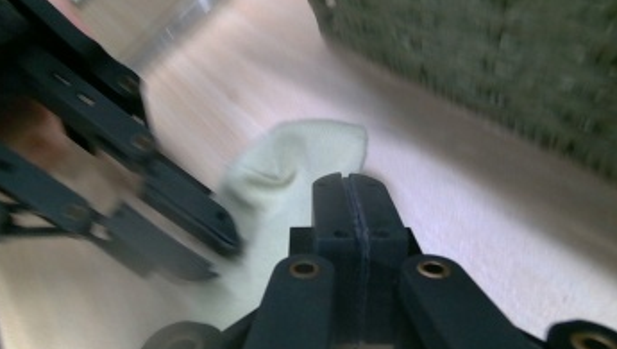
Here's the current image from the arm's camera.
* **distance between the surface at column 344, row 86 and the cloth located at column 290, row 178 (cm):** 6
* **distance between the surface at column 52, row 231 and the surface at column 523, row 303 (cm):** 14
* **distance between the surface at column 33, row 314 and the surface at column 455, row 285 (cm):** 19
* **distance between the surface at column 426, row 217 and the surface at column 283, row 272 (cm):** 8
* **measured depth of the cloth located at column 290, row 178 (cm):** 14
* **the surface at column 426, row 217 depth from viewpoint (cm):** 13
